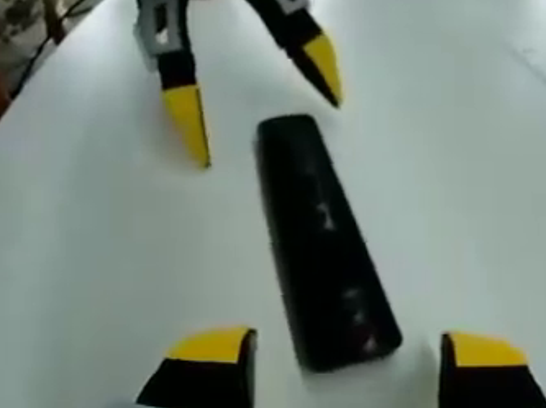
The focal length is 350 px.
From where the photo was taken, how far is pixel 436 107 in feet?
0.758

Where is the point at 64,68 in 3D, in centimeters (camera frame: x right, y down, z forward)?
(-26.1, -14.9, 34.2)

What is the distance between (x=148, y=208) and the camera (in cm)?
19.3

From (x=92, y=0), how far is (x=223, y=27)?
2984 mm

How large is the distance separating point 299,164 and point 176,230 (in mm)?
76

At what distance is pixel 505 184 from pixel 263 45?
0.832 feet

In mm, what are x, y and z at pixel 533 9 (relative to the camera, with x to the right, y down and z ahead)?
(457, -348, 418)

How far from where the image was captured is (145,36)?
0.185 meters

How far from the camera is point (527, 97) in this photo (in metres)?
0.235

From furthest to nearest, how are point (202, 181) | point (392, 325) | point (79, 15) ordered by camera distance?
1. point (79, 15)
2. point (202, 181)
3. point (392, 325)

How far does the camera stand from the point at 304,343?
13.2 cm

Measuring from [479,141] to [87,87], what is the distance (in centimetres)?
34.9

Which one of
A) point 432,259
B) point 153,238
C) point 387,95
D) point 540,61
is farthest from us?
point 540,61

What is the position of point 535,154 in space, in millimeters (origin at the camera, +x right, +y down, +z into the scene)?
(181, -30, 190)

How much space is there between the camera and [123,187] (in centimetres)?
20.5

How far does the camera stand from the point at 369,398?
0.119 meters

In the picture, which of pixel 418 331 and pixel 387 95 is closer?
pixel 418 331

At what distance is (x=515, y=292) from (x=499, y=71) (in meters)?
0.240

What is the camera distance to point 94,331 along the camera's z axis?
14.6 centimetres

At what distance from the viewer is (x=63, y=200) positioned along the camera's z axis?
202 mm

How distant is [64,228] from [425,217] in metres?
0.211

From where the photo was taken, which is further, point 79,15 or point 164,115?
point 79,15

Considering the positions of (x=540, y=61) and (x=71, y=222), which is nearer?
(x=71, y=222)
